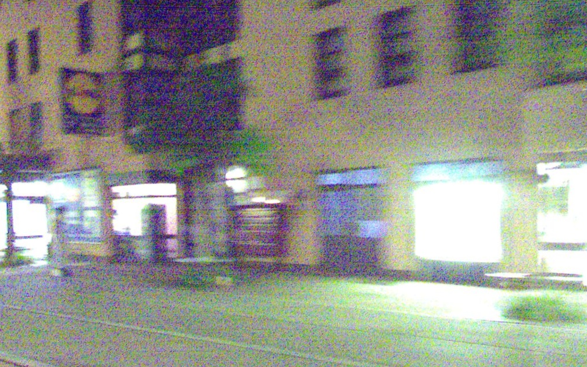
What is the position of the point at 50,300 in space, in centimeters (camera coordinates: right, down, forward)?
(-460, 216, 1062)

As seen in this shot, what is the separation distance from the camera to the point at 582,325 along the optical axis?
6.99m

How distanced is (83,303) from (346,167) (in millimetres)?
6896

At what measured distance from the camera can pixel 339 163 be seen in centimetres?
1418

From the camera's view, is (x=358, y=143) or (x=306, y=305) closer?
(x=306, y=305)

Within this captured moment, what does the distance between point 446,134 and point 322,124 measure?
10.8 feet

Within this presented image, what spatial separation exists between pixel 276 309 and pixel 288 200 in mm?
6524

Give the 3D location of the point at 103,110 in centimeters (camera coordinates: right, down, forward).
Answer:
(-620, -232, 1879)

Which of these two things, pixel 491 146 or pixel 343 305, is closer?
pixel 343 305

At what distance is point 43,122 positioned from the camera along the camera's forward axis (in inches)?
855

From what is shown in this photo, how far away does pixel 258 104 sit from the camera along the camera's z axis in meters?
16.0

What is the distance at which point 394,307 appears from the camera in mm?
8695

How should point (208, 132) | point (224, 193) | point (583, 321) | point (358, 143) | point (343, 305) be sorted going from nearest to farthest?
point (583, 321) < point (343, 305) < point (208, 132) < point (358, 143) < point (224, 193)

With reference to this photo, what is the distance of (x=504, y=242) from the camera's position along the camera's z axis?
37.8ft

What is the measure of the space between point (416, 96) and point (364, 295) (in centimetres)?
470

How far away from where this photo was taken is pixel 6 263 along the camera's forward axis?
61.9 feet

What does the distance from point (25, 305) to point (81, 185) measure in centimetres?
998

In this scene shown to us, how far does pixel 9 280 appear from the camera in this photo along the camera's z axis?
1460cm

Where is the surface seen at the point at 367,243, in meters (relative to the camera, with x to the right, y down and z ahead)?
(1.72, 1.39, 13.67)

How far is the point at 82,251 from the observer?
19839 millimetres

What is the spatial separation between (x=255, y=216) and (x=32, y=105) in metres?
11.9

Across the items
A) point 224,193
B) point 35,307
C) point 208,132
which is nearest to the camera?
point 35,307

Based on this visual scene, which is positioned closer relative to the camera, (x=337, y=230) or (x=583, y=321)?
(x=583, y=321)
